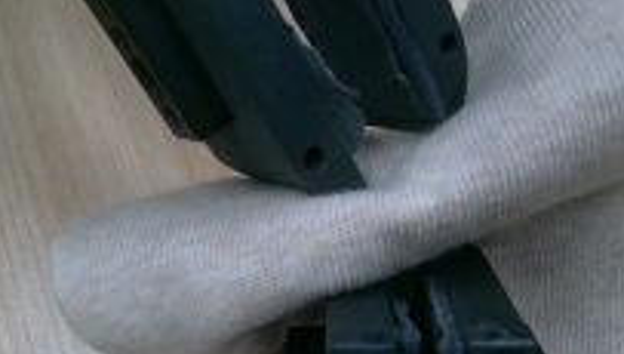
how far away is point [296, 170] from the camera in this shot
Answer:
Around 7.7 cm.
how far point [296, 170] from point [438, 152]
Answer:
Around 1.6 cm.
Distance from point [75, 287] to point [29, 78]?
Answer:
Around 9.6 cm.
